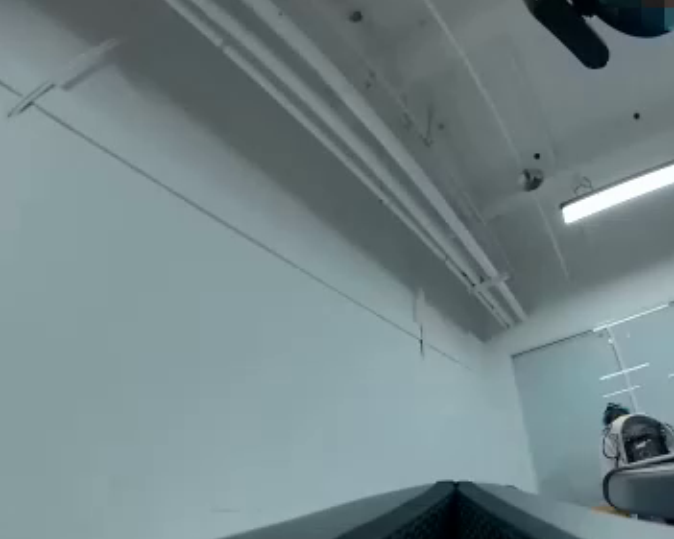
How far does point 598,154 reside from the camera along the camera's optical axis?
192.4 centimetres

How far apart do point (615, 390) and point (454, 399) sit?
151.7 centimetres

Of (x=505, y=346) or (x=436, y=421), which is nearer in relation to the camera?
(x=436, y=421)

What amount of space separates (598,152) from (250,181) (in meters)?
2.721

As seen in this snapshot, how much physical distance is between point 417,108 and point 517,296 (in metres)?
2.095

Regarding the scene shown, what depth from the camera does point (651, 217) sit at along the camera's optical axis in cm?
187.8

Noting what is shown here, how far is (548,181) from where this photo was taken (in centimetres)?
216.1

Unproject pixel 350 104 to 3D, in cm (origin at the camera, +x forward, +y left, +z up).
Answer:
(139.3, -2.3, 78.1)

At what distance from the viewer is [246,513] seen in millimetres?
764

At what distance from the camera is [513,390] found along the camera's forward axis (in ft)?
7.385

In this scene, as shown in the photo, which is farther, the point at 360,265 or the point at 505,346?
the point at 505,346

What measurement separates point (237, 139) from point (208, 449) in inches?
55.91

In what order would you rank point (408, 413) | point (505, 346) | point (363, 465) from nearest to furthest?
point (363, 465), point (408, 413), point (505, 346)

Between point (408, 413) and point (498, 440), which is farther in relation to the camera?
point (498, 440)

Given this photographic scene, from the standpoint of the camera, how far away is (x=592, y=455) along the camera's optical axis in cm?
142.5

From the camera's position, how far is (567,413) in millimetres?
1773

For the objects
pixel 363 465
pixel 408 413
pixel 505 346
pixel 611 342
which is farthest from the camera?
pixel 505 346

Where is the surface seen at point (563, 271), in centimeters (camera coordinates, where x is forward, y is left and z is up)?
(242.3, -228.1, 10.7)

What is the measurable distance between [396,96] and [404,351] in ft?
5.213

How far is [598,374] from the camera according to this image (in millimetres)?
1718

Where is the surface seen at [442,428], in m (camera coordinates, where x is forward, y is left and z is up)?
(1.620, -0.645, -1.042)

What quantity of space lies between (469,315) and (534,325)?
70.3 cm

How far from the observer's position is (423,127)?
1.958 meters
